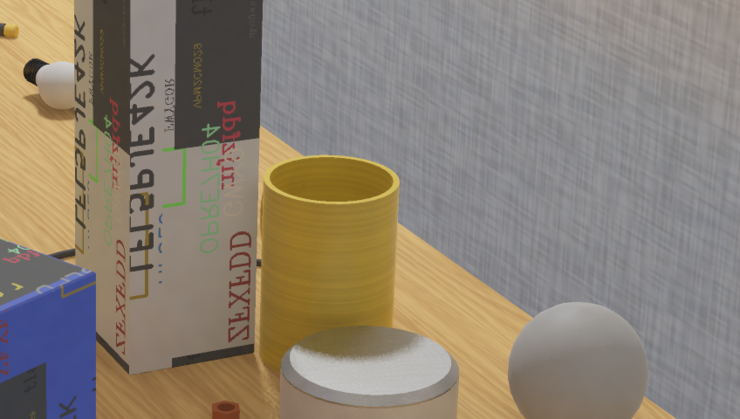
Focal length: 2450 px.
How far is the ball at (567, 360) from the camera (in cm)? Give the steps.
Actual size ~ 6.5 cm
Opposite edges: (509, 360), (647, 360)
Apparent size = 647 - 509 = 138 px
Depth = focal length * actual size / apparent size = 2450 * 6.5 / 138 = 115.4 cm
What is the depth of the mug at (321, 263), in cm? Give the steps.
Actual size ~ 6.6 cm
Opposite edges: (260, 263), (394, 264)
Apparent size = sqrt((394 - 260)**2 + (264 - 263)**2) = 134 px
Depth = focal length * actual size / apparent size = 2450 * 6.6 / 134 = 120.7 cm
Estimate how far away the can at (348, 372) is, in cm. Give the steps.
Actual size ~ 8.4 cm
Opposite edges: (280, 372), (458, 372)
Apparent size = 458 - 280 = 178 px
Depth = focal length * actual size / apparent size = 2450 * 8.4 / 178 = 115.6 cm
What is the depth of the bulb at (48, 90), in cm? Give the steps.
Actual size ~ 2.6 cm
Opposite edges: (48, 64), (48, 105)
Apparent size = 105 - 64 = 41 px
Depth = focal length * actual size / apparent size = 2450 * 2.6 / 41 = 155.4 cm
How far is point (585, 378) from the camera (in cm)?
113.0
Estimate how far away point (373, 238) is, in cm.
120.0
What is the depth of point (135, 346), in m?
1.212
